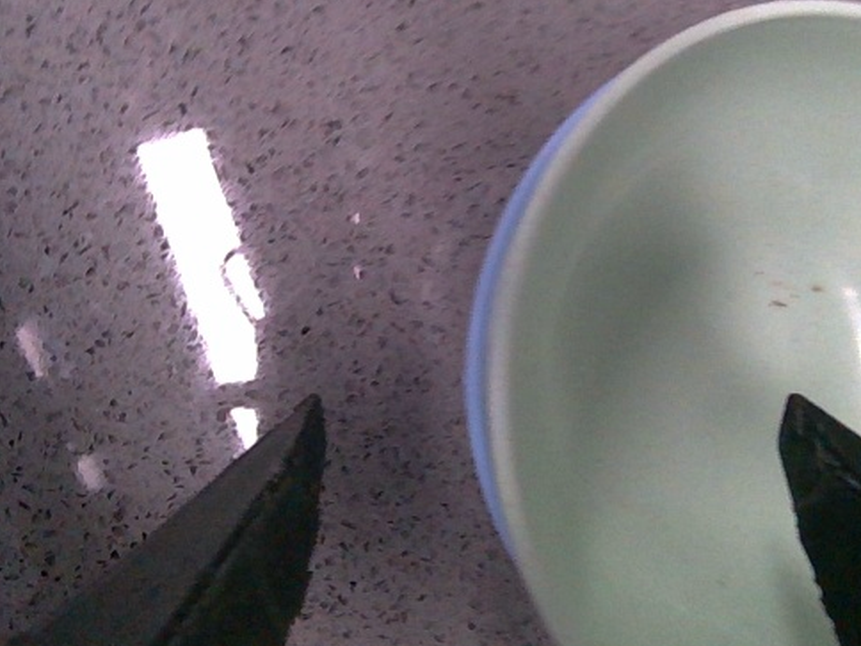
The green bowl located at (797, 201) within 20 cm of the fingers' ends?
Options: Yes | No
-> Yes
